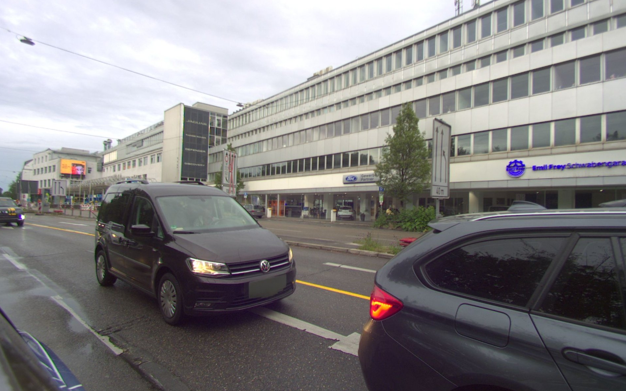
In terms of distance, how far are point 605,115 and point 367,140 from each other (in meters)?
17.5

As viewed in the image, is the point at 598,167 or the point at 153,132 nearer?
the point at 598,167

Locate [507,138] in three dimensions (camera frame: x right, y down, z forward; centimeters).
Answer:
(1643, -467, 2802)

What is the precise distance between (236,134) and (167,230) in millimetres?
59898

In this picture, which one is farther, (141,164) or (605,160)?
(141,164)

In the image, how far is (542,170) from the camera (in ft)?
69.2

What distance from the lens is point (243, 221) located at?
209 inches

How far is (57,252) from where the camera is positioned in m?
9.41

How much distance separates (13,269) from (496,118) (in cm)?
2624

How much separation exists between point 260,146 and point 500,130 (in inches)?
1366

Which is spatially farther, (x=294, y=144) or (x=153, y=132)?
(x=153, y=132)

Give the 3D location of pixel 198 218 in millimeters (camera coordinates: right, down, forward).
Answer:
(-1953, 373, 5583)

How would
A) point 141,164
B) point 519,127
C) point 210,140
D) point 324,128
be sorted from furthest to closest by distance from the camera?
point 141,164 → point 210,140 → point 324,128 → point 519,127

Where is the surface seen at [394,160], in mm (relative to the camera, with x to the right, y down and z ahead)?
(6056, -2507, 24568)

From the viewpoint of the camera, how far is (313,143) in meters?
38.5

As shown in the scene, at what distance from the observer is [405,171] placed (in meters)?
25.0

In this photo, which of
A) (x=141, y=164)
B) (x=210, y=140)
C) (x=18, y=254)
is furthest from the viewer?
(x=141, y=164)

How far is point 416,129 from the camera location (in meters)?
25.9

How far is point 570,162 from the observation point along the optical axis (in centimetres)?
2003

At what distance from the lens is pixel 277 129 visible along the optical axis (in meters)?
44.4

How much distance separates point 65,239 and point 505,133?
90.0ft

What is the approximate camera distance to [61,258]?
8.39 meters

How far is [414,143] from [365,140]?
826 centimetres
